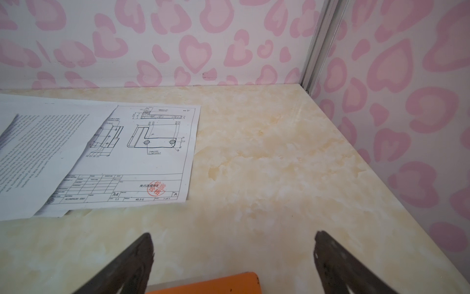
Query: What's the left-right separation from the fingertips to the drawing sheet at (131, 168)? Answer in meters. A rough figure will do.
Result: 0.14 m left.
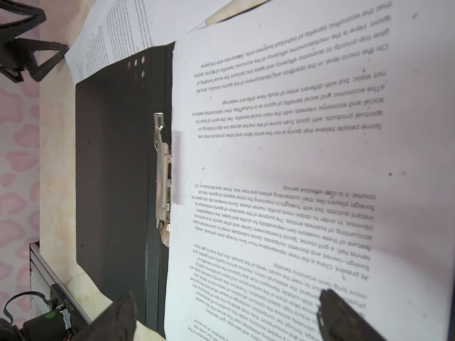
Query: What's the left-right separation from the fingertips to the sheet at (323, 91)? Answer in meters. A rough figure will do.
Result: 0.06 m right.
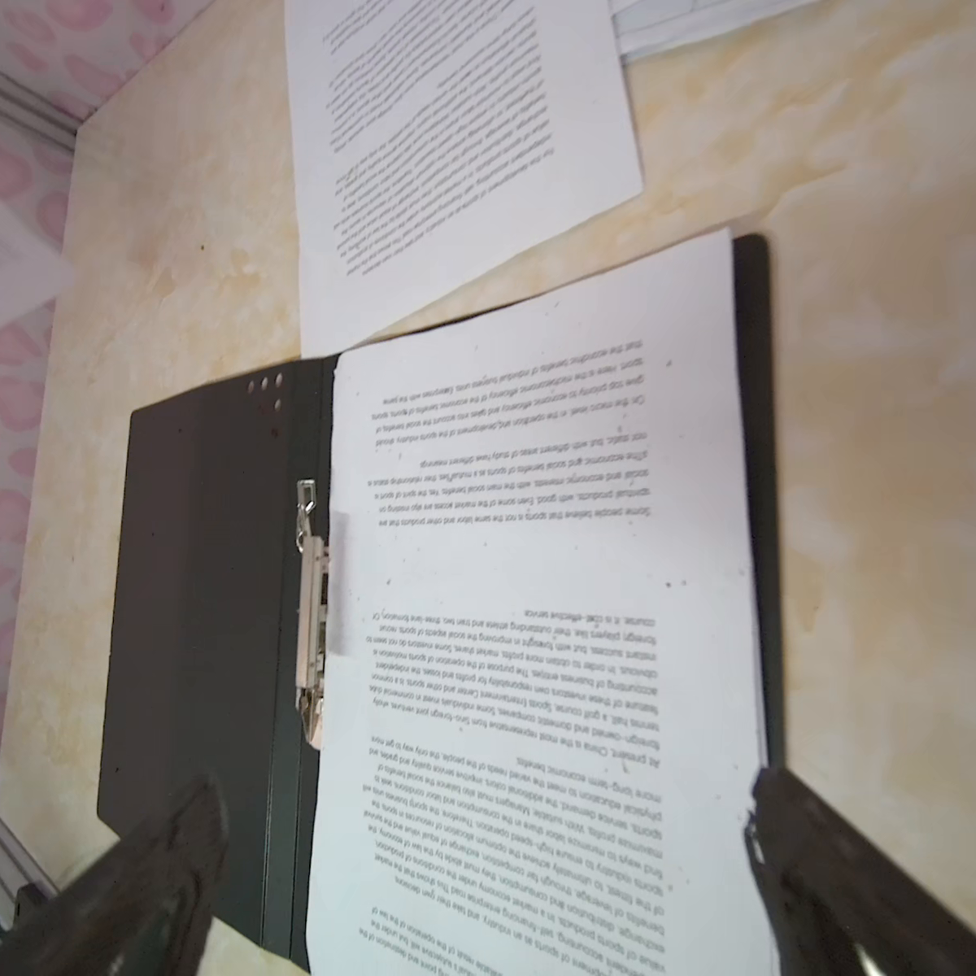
Query: What's the left-right separation from the fingertips to the metal clip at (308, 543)? Answer in meters. A rough figure will do.
Result: 0.09 m left.
